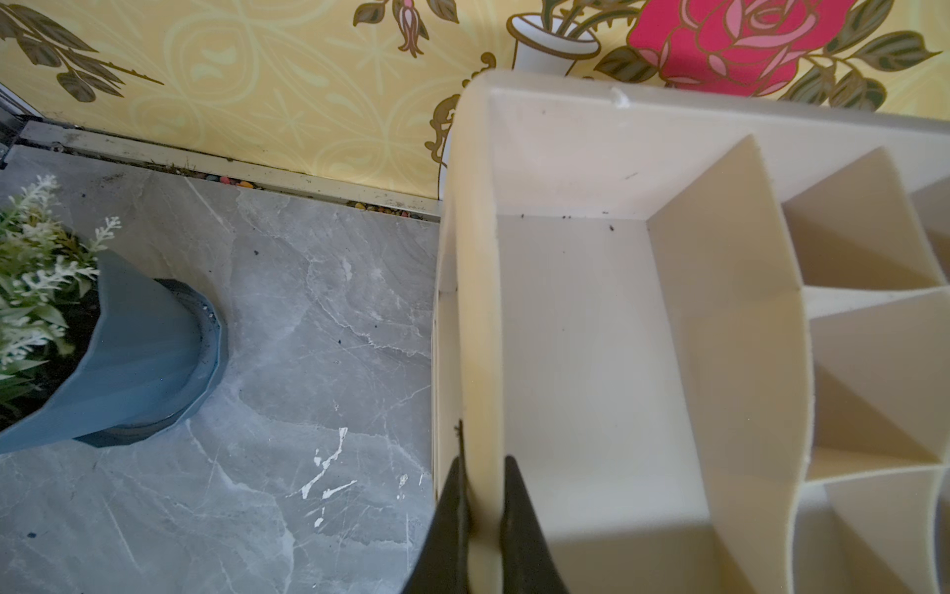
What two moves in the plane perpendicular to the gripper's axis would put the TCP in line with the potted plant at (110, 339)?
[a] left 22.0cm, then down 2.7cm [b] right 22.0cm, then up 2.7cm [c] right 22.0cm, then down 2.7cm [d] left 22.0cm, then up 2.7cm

a

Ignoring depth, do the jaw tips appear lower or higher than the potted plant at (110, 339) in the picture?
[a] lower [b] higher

a

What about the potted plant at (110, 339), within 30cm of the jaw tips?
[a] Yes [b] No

a

